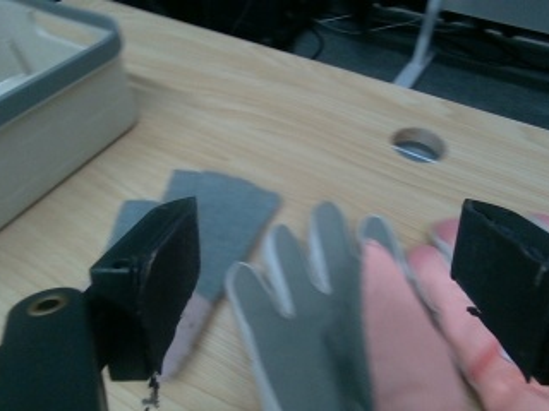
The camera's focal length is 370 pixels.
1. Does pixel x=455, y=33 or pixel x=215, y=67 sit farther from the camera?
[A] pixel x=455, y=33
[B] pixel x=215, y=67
[A]
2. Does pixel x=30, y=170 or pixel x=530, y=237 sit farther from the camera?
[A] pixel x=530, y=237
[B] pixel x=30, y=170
[B]
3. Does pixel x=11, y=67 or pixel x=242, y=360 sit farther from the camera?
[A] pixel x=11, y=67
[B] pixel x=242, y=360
[A]
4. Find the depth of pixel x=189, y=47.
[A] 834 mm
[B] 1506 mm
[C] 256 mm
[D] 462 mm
[D]
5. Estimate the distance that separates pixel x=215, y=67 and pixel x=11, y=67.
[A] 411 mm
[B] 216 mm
[B]
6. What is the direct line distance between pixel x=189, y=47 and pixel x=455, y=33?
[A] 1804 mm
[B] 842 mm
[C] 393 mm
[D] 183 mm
[A]
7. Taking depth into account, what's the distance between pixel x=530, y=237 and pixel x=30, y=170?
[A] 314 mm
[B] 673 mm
[A]
